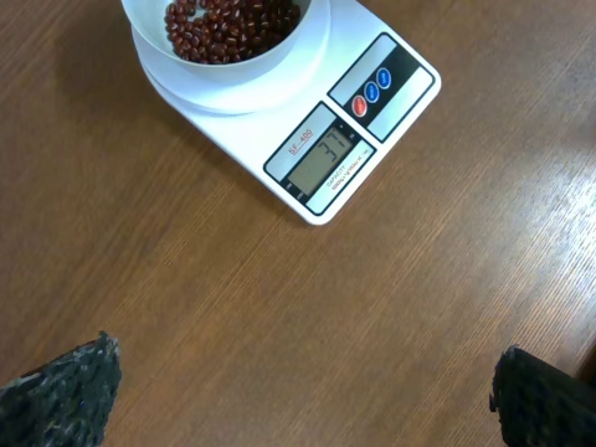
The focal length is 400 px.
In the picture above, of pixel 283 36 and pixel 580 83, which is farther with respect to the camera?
pixel 580 83

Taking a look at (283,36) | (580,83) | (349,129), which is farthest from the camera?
(580,83)

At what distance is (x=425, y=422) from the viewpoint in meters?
0.289

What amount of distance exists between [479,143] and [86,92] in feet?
1.038

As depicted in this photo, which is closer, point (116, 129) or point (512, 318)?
point (512, 318)

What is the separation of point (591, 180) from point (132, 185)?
1.186 ft

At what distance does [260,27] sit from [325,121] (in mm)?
78

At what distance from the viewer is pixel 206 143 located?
31.9cm

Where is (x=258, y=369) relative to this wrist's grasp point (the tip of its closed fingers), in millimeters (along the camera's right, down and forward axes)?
(-31, 73, 201)

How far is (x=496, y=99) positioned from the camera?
31.9 cm

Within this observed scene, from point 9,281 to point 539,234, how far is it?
40.6 centimetres

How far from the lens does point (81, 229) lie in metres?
0.312

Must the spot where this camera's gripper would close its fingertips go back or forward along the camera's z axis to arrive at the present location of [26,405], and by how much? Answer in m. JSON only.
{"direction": "back", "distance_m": 0.028}

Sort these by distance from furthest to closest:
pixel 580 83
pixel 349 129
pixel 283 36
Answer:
pixel 580 83 > pixel 349 129 > pixel 283 36

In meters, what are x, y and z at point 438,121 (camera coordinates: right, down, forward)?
(0.113, -0.082, 0.317)

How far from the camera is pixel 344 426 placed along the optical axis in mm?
290

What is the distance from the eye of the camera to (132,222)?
312 millimetres

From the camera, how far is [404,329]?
298 mm

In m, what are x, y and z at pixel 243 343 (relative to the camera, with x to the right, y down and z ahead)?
(-0.040, 0.088, 0.299)

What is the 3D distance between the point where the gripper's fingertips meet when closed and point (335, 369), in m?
0.214

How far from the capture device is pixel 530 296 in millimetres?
299

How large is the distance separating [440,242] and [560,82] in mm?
169

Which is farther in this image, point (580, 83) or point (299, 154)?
point (580, 83)

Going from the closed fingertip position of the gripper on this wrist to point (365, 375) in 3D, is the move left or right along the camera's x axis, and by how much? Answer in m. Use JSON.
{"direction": "right", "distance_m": 0.047}

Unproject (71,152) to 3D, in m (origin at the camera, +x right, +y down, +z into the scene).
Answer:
(-0.177, -0.056, 0.321)

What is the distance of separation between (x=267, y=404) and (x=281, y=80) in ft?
0.763

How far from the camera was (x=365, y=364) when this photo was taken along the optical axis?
0.295 metres
